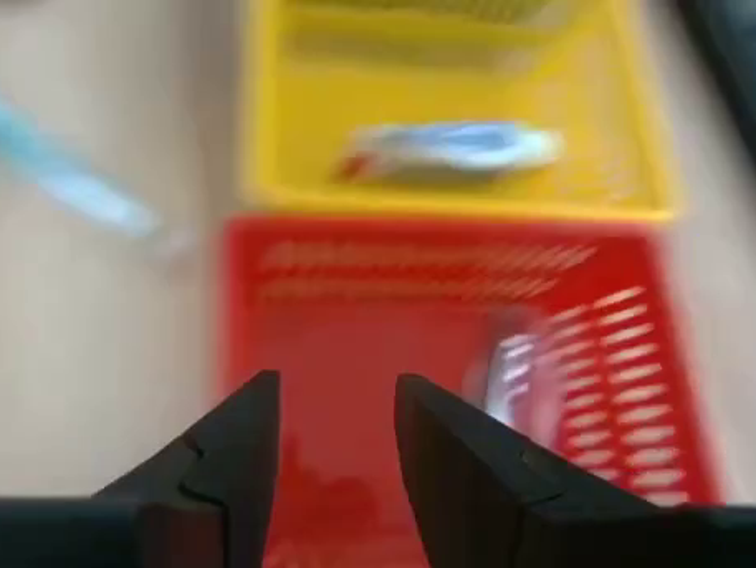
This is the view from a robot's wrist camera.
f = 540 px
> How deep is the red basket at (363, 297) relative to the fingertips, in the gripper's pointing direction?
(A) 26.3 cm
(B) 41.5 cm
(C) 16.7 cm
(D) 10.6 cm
(D) 10.6 cm
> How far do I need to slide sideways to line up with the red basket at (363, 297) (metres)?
0.014 m to the right
